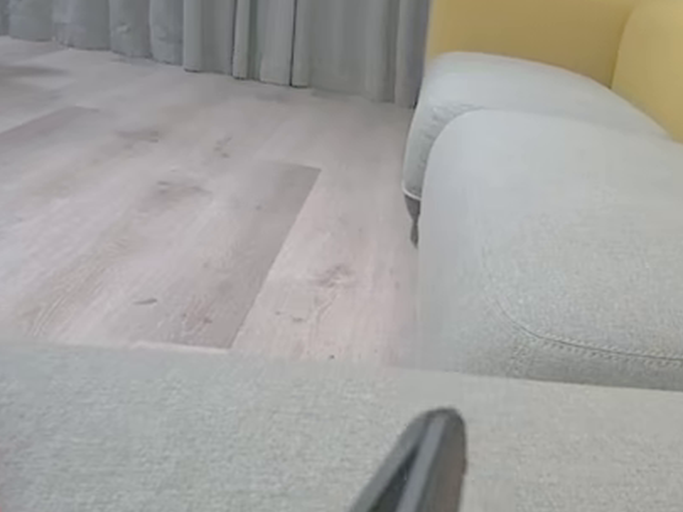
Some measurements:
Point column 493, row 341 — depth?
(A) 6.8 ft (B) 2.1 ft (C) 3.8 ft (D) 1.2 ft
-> (B) 2.1 ft
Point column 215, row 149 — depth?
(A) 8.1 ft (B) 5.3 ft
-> (A) 8.1 ft
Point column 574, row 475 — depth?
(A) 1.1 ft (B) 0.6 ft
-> (A) 1.1 ft
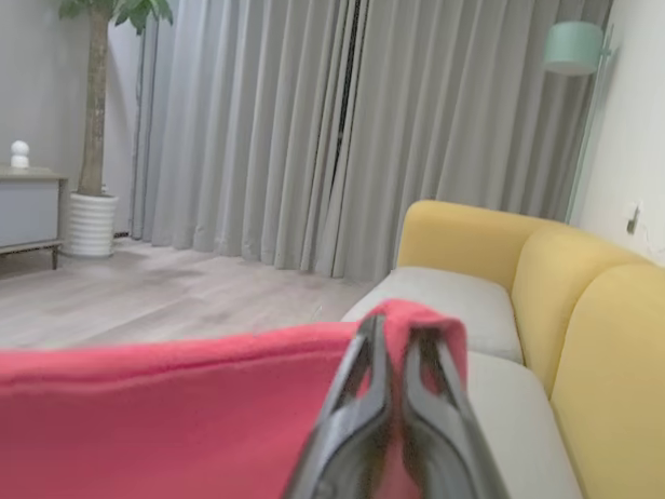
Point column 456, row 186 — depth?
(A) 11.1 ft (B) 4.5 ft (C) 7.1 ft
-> (A) 11.1 ft
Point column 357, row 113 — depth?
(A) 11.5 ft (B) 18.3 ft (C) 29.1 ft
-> (A) 11.5 ft
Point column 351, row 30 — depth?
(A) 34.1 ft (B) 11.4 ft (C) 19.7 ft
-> (B) 11.4 ft
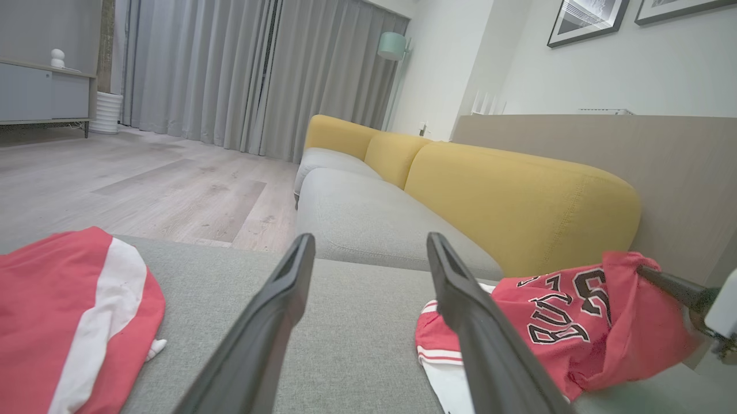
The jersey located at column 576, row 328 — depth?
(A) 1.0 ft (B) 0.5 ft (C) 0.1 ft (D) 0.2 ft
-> (A) 1.0 ft
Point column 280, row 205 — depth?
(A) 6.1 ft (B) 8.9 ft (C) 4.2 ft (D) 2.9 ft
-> (A) 6.1 ft
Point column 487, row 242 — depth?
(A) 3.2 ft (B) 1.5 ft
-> (A) 3.2 ft
